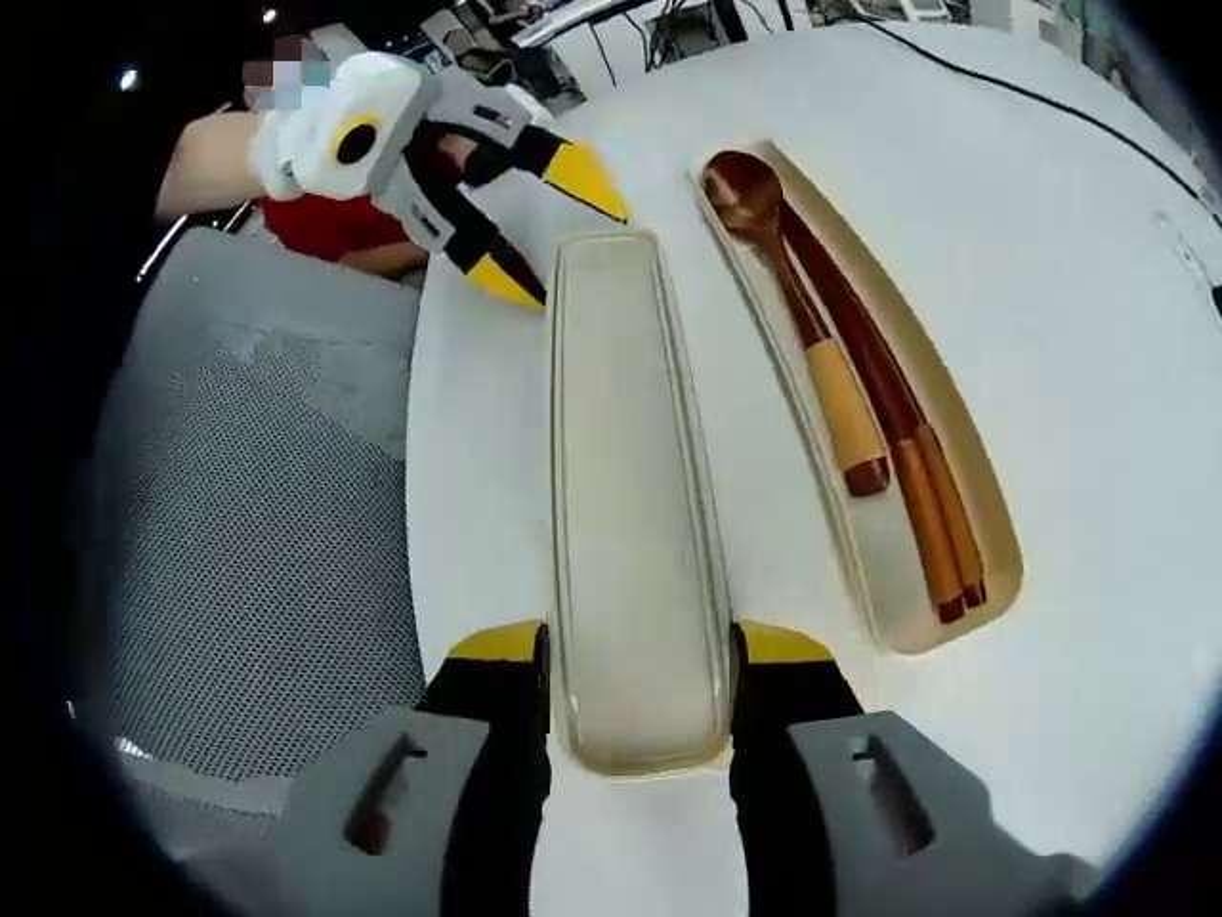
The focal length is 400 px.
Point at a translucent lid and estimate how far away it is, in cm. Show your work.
Pixel: (631, 497)
Edge pixels: (553, 507), (711, 498)
Size in pixels = √((711 − 553)² + (507 − 498)²) = 158 px
True size ≈ 5.5 cm
Depth = focal length × true size / size in pixels = 400 × 5.5 / 158 = 13.9 cm
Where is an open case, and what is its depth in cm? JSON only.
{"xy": [869, 554], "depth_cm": 11.1}
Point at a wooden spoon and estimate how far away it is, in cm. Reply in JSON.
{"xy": [793, 287], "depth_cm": 14.2}
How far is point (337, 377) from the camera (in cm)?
23.7
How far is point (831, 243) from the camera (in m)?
0.140
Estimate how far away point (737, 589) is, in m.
0.127
